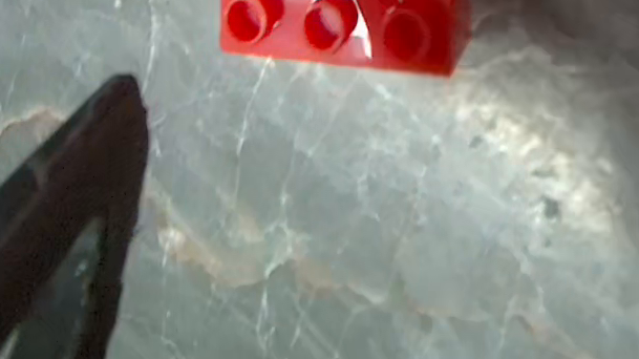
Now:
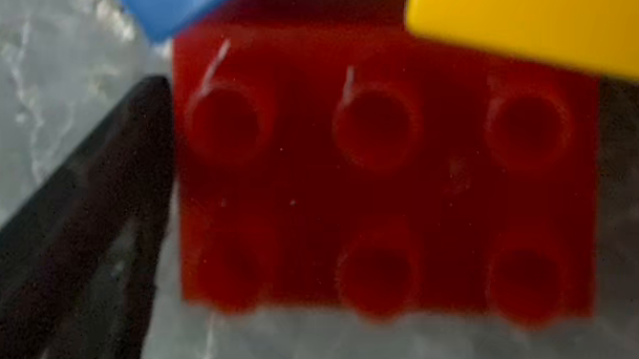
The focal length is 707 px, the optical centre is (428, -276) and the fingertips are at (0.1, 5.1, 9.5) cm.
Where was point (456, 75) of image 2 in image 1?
out of view
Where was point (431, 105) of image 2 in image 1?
out of view
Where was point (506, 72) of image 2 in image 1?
out of view
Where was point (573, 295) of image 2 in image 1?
[433, 49]
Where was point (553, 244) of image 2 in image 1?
[420, 12]
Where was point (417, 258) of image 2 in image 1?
[343, 18]
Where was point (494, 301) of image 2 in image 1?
[385, 45]
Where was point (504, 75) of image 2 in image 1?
out of view
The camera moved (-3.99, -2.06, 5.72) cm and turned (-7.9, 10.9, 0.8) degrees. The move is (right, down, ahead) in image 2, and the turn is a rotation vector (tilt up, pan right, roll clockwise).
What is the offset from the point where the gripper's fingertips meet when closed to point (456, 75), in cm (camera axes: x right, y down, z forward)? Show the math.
Match in image 1: out of view, so can't triangulate
Estimated depth ≈ 7.8 cm
Right of the camera ≈ 0.3 cm
Down from the camera ≈ 3.6 cm
Offset = (right, down, depth) - fingertips = (0.3, 3.6, 7.8) - (0.1, 5.1, 9.5) = (0.2, -1.5, -1.7) cm
Between the fingers? no
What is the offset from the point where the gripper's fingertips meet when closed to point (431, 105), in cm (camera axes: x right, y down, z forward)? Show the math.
Match in image 1: out of view, so can't triangulate
Estimated depth ≈ 7.8 cm
Right of the camera ≈ 0.0 cm
Down from the camera ≈ 3.9 cm
Offset = (right, down, depth) - fingertips = (0.0, 3.9, 7.8) - (0.1, 5.1, 9.5) = (-0.1, -1.2, -1.7) cm
Between the fingers? maybe
